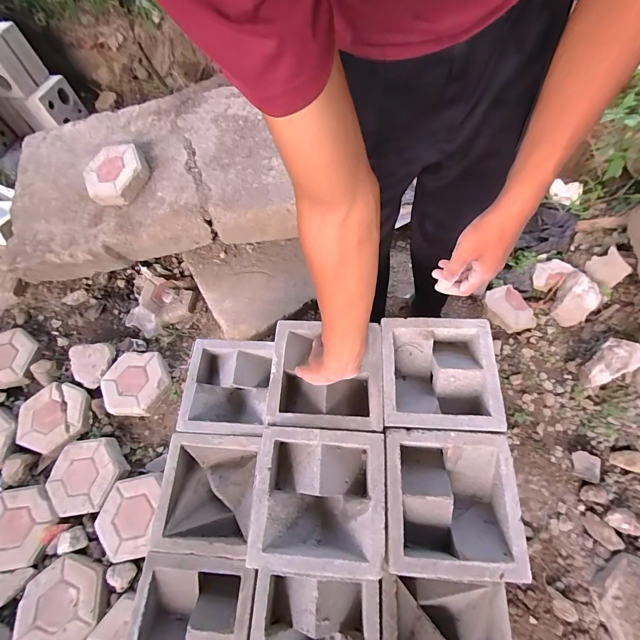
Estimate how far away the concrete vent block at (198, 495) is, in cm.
65.7
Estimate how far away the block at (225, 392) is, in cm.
74.4
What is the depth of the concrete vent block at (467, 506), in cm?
56.3
